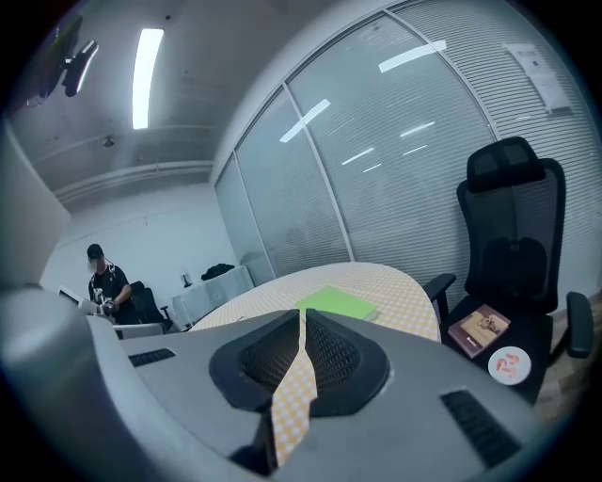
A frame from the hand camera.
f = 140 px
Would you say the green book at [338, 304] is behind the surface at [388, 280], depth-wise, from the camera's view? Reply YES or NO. NO
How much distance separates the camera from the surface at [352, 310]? approximately 34.3 centimeters
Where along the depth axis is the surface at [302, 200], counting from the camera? approximately 118.5 centimeters
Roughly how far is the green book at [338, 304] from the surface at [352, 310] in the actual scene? approximately 5.5 centimeters
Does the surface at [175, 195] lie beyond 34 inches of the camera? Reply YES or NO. YES
